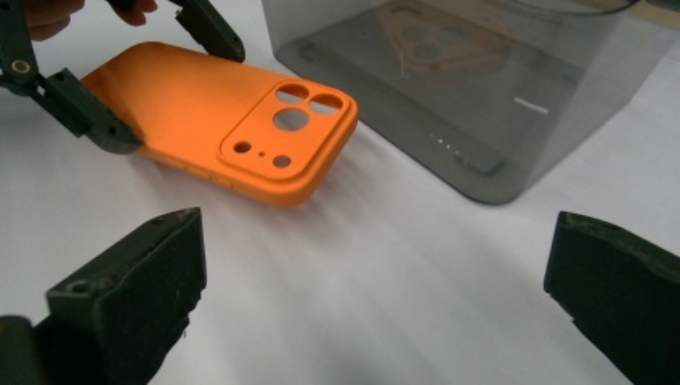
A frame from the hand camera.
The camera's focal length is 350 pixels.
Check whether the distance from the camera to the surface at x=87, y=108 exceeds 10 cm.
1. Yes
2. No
1
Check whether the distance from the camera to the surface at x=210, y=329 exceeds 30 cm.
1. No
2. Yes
1
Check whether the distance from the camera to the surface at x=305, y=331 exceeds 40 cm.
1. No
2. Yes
1
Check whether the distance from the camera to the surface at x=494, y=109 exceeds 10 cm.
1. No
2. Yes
2
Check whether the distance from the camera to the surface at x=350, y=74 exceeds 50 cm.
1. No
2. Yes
1
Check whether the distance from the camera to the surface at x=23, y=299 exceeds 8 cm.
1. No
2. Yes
2
